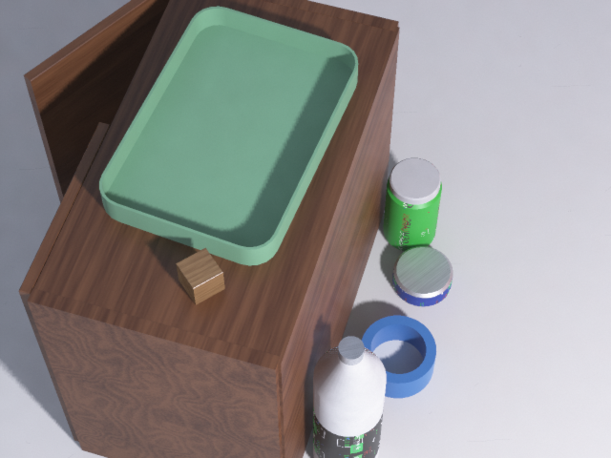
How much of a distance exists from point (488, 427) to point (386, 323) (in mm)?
198

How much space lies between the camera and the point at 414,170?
1.92 metres

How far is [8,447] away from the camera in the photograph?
1857 mm

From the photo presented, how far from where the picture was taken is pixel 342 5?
226.6 centimetres

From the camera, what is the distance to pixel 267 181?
157.6cm

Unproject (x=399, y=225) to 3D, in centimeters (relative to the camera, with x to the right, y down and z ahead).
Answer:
(13.4, -0.5, 195.7)

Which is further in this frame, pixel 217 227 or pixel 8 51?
pixel 8 51

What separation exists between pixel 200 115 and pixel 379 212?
1.478 feet

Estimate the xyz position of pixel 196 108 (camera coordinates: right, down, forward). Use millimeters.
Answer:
(-130, -143, 1632)

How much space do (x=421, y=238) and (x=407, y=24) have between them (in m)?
0.44

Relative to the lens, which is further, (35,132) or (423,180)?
(35,132)

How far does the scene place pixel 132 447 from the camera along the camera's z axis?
1787 millimetres

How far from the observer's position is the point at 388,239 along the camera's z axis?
201.4 cm

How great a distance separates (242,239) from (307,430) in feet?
1.30

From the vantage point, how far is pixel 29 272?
1518 millimetres

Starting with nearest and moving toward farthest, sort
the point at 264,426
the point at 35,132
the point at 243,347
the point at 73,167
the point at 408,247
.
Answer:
1. the point at 243,347
2. the point at 264,426
3. the point at 73,167
4. the point at 408,247
5. the point at 35,132

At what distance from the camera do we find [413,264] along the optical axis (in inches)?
77.31

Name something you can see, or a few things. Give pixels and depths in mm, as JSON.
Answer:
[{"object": "bottle", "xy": [347, 402], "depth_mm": 1624}, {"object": "tray", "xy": [230, 135], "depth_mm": 1611}]
